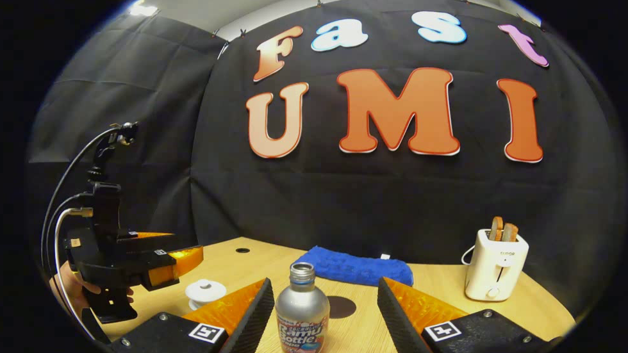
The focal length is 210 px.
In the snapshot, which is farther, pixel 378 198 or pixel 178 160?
pixel 178 160

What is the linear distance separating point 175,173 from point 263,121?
0.535m

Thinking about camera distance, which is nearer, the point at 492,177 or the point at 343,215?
the point at 492,177

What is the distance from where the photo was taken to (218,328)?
0.200ft

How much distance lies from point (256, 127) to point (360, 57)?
0.477 metres

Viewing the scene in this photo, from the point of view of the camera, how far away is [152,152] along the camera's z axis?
28.30 inches

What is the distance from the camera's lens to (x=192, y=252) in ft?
0.882

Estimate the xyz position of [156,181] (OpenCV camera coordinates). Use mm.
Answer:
(-722, 6, 736)

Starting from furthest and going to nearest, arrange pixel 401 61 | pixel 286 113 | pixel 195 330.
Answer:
pixel 286 113 > pixel 401 61 > pixel 195 330

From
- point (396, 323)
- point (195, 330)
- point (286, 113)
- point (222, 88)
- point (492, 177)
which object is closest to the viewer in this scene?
point (195, 330)

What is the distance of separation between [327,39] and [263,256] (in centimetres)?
92.5

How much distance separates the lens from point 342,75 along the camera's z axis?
591 millimetres

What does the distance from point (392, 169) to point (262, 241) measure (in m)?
0.553

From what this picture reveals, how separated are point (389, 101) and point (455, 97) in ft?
0.637

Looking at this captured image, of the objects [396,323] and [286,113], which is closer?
[396,323]

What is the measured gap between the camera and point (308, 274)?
16.4 centimetres

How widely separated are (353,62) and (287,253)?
29.46 inches

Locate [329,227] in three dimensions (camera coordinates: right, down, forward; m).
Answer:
(0.046, 0.176, 0.613)

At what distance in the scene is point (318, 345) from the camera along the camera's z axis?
0.514ft

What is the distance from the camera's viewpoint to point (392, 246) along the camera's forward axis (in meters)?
0.524

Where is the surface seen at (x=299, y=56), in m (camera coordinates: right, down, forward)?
(-0.062, -0.547, 0.688)

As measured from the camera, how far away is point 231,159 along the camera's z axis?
2.641ft

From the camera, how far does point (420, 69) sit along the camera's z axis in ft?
1.554
